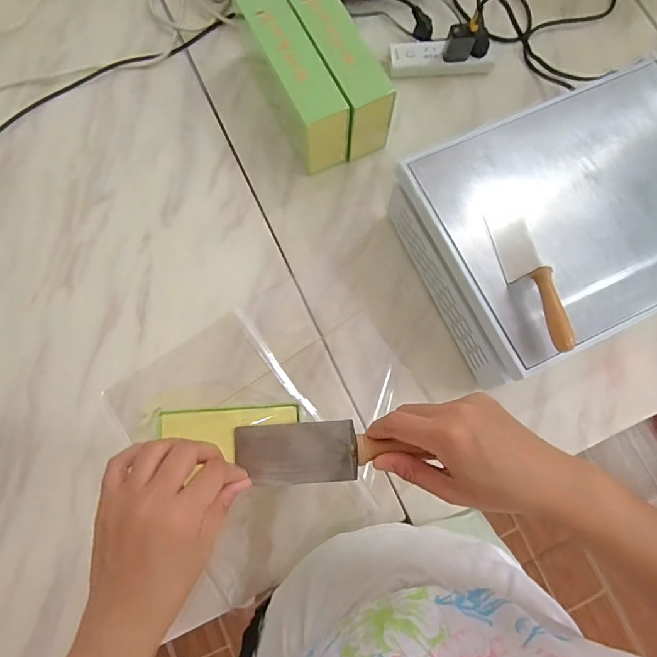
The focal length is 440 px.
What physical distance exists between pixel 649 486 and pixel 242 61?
1.536 metres

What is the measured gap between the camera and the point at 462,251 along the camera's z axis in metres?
0.551

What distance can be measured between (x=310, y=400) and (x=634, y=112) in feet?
1.956

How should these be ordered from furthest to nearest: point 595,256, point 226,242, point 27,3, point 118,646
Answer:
1. point 27,3
2. point 226,242
3. point 595,256
4. point 118,646

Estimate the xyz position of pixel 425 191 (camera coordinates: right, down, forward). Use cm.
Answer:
(12.3, -17.3, 57.2)

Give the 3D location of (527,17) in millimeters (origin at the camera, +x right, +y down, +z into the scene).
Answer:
(353, -549, 814)

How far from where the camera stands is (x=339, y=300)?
67.3 centimetres

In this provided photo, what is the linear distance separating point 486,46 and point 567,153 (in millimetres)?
290

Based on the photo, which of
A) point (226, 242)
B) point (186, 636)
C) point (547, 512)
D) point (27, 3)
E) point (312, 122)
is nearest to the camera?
point (547, 512)

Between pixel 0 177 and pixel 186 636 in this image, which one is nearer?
pixel 0 177

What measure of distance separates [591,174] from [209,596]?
2.445ft

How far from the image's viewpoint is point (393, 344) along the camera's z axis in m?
0.654

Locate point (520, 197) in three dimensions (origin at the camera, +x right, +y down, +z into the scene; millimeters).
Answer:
(245, -166, 571)

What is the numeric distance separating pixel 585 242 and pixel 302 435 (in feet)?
1.444

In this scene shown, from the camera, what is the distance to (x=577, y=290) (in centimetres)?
53.7

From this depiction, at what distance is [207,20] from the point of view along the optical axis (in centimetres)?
80.7

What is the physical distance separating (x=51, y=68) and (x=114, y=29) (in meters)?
0.128

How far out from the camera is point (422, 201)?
0.575m

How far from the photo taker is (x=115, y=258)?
0.691 metres

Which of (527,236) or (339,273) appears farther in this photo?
(339,273)

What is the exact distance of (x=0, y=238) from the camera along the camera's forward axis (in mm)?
690

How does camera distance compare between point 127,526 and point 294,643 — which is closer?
point 127,526

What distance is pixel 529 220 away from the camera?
0.565 metres
